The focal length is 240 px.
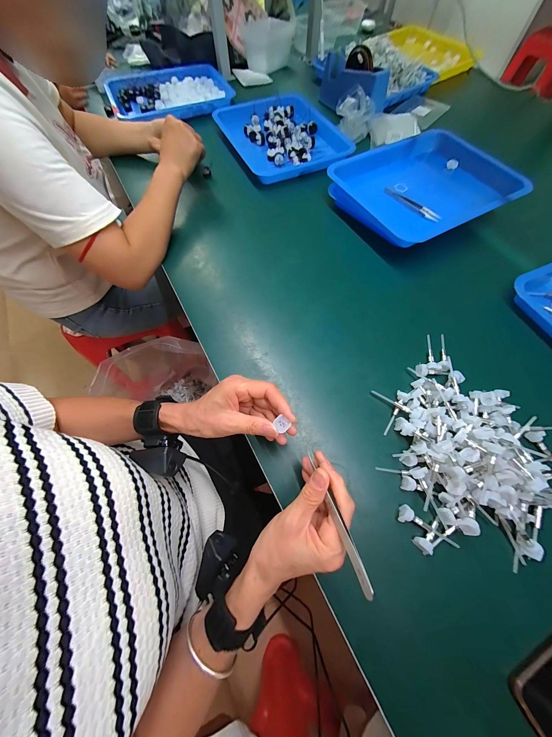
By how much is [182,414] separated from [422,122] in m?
0.977

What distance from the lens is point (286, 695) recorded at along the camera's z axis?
0.634 m

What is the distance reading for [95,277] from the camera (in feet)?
1.717

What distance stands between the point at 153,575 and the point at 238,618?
8.9 centimetres

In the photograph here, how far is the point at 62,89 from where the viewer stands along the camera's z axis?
1.831ft

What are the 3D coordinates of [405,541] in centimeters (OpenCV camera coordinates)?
(15.0, 20.2, 28.0)

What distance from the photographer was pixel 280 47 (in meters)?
0.754

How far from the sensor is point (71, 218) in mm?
335

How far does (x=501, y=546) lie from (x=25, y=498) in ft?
1.538

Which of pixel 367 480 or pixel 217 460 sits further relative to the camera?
pixel 217 460

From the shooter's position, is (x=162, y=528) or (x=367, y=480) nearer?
(x=162, y=528)

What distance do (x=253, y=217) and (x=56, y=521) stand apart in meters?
0.577

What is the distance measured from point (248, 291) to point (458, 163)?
551 millimetres

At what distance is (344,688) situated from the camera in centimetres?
62.1

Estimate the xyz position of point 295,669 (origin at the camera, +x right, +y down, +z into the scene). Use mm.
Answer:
(55, 848, 679)

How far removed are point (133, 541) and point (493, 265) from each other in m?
0.697

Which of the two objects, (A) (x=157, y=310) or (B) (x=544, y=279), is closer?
(B) (x=544, y=279)

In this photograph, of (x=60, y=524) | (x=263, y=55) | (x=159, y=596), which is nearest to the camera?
(x=60, y=524)

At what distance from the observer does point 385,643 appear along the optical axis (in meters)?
0.250

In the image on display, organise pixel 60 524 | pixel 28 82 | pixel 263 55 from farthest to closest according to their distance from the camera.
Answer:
1. pixel 263 55
2. pixel 28 82
3. pixel 60 524

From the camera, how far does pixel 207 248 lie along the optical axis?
18.81 inches

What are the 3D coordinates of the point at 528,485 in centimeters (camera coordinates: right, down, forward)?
(28.2, 13.0, 26.9)

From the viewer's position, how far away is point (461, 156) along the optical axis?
52.3cm
